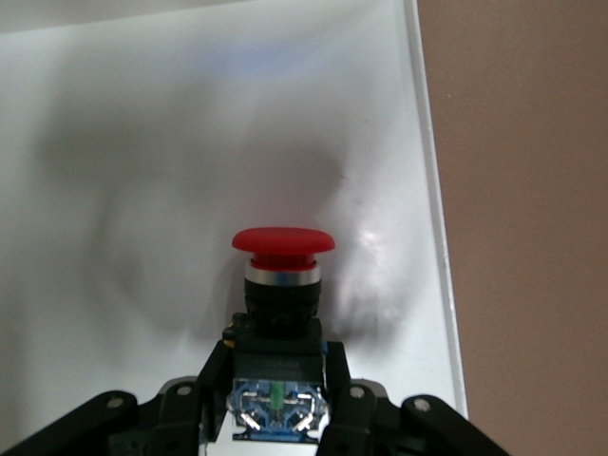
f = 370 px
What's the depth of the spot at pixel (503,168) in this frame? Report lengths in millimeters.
about 176 millimeters
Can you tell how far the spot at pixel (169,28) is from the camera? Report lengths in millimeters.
about 170 millimeters
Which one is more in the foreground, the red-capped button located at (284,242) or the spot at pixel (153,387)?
the red-capped button located at (284,242)
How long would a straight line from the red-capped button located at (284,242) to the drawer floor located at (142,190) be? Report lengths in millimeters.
about 82 millimeters
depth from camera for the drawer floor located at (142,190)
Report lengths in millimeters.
about 176 millimeters
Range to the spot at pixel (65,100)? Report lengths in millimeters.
about 174 millimeters
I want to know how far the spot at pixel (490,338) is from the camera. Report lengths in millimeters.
about 181 millimeters
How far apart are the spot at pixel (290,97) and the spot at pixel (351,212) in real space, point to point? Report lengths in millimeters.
about 60 millimeters
